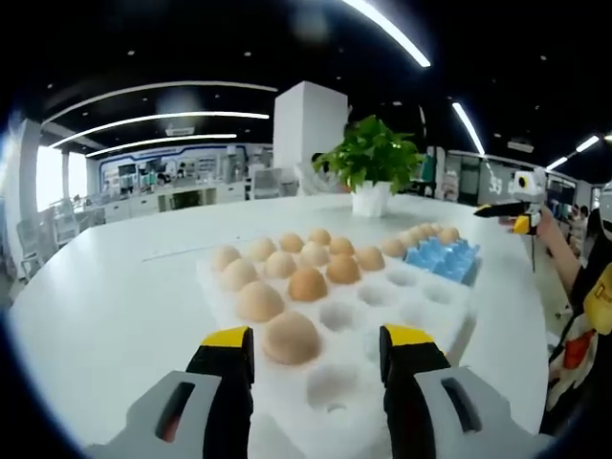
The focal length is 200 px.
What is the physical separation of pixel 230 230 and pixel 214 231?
0.151 ft

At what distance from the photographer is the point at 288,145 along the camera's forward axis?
346.0cm

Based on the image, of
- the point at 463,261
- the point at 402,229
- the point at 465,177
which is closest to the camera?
the point at 463,261

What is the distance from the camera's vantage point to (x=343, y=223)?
0.61 metres

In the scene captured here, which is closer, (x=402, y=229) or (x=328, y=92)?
(x=402, y=229)

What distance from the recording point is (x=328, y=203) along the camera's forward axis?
1003 millimetres

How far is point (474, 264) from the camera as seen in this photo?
0.32 m

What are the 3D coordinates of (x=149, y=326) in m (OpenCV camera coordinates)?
(-0.182, 0.104, 0.153)

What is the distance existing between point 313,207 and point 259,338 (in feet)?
2.44

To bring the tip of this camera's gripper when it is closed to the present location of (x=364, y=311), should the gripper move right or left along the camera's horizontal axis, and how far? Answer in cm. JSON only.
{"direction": "right", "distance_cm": 5.0}

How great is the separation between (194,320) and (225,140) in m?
6.38

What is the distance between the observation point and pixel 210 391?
4.8cm

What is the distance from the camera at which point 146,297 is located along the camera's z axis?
0.20 m

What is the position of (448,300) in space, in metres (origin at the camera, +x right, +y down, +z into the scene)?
(0.146, 0.072, 0.174)

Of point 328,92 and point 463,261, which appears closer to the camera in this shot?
point 463,261

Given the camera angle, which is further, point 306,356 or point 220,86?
point 220,86

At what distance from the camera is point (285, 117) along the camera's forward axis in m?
3.40

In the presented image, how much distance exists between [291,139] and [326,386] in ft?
12.28

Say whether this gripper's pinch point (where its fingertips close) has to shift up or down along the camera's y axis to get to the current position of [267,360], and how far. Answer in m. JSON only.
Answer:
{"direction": "down", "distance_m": 0.035}

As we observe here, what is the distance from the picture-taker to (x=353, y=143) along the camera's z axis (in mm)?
635

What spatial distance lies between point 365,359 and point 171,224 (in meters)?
0.70

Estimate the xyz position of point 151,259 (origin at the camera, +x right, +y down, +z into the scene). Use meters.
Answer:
(-0.326, 0.053, 0.313)

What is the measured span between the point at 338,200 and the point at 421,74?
3.20 metres

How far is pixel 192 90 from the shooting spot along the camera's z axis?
8.541 ft

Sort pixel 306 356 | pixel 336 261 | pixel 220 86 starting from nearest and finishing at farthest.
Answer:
pixel 306 356
pixel 336 261
pixel 220 86

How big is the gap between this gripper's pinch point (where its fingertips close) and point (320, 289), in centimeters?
7.0

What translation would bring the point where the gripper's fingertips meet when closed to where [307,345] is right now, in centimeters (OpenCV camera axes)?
(-0.1, 2.4, -0.4)
